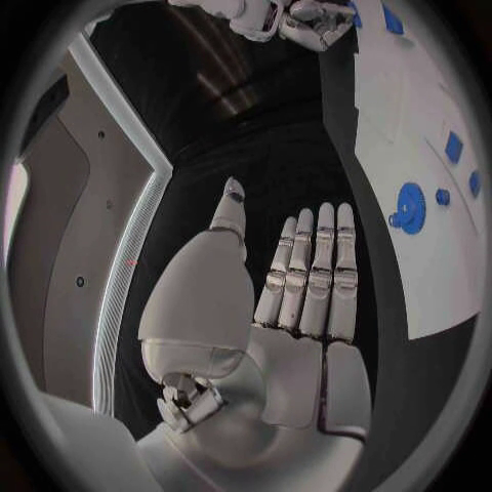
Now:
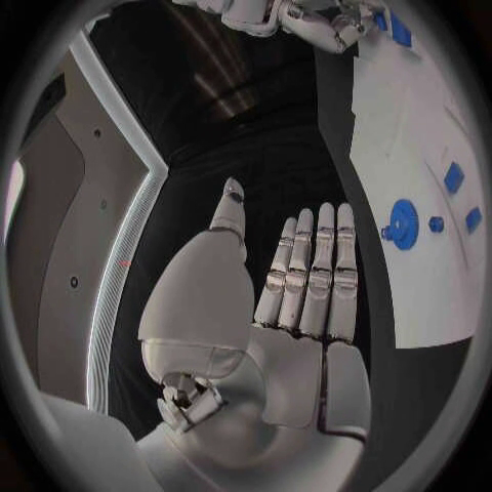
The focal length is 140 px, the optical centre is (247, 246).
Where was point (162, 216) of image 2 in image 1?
[167, 215]
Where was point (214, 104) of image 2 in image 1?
[217, 102]
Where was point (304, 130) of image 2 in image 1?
[308, 127]
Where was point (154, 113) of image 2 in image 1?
[157, 113]
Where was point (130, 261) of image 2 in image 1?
[136, 260]
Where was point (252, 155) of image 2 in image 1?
[256, 153]
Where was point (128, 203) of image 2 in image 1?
[133, 203]
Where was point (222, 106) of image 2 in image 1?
[226, 104]
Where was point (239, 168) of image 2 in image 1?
[243, 166]
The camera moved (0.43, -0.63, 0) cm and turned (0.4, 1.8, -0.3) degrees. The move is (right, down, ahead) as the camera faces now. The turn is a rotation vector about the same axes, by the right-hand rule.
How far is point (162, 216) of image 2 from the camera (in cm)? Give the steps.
In image 1: (167, 215)
Lens distortion: too large to triangulate
Estimated depth ≈ 123.6 cm
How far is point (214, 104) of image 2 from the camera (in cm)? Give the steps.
In image 1: (217, 102)
Lens distortion: too large to triangulate
Estimated depth ≈ 100.1 cm
